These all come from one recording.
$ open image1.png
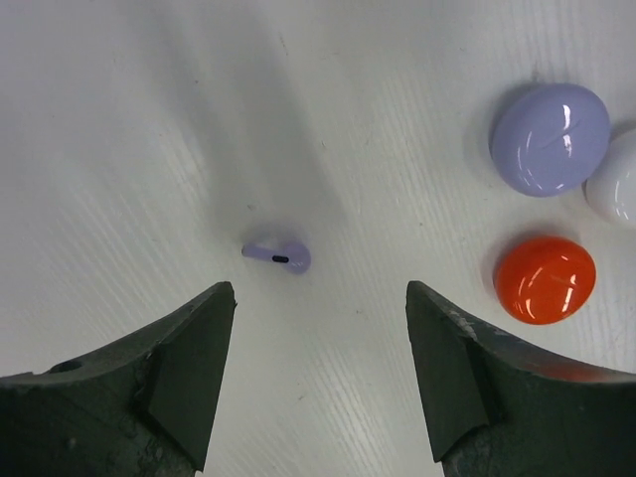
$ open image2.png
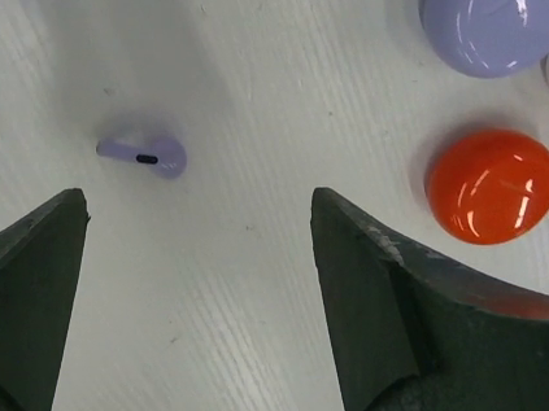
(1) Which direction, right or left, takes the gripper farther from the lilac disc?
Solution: left
